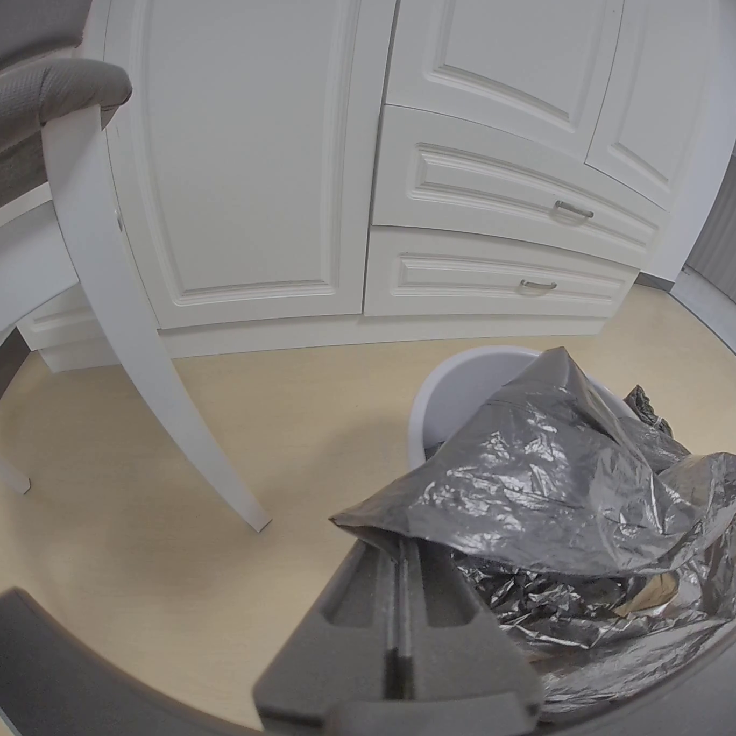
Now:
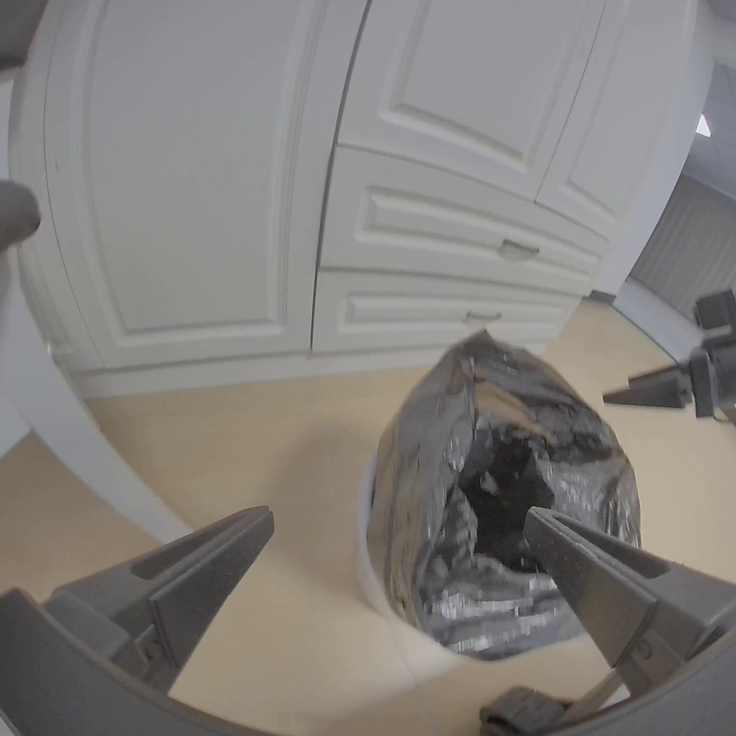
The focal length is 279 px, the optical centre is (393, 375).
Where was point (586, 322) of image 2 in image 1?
[644, 306]
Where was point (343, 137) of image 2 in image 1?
[390, 98]
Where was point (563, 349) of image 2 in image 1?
[621, 331]
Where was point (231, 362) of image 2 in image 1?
[283, 325]
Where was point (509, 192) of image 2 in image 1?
[559, 153]
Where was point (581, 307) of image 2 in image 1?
[638, 288]
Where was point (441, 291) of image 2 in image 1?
[494, 256]
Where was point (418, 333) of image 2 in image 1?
[471, 301]
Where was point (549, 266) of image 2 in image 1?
[604, 233]
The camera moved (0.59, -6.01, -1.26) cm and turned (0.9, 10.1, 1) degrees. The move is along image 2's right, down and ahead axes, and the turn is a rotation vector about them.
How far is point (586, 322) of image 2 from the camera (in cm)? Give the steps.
In image 1: (644, 306)
Lens distortion: too large to triangulate
Depth ≈ 139.4 cm
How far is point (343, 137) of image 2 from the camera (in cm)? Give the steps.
In image 1: (390, 98)
Lens distortion: too large to triangulate
Depth ≈ 29.6 cm
